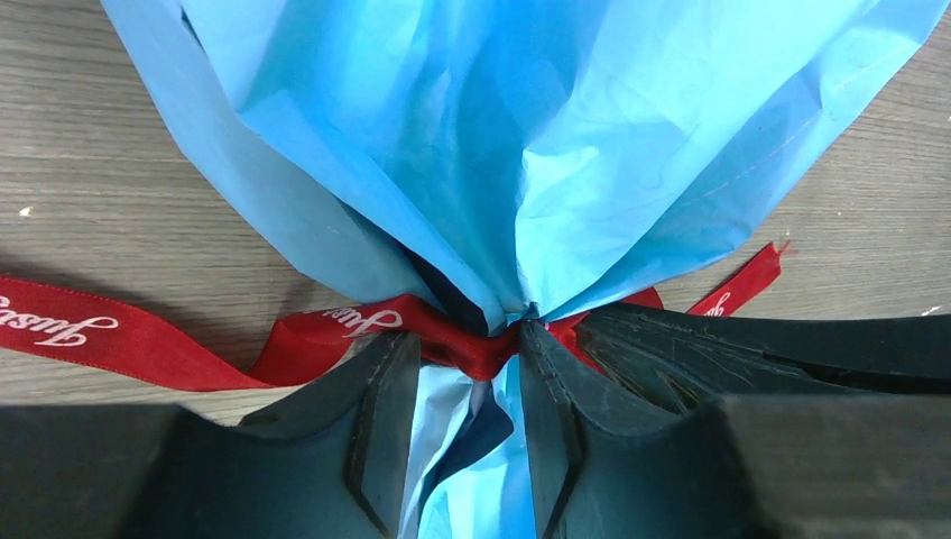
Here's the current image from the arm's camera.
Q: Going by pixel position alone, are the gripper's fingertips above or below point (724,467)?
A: Above
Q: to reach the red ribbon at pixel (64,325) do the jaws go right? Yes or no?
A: No
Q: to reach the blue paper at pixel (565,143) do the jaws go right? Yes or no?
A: Yes
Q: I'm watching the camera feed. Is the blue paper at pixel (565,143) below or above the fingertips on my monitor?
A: Above
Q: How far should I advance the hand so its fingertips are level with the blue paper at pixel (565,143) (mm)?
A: 7
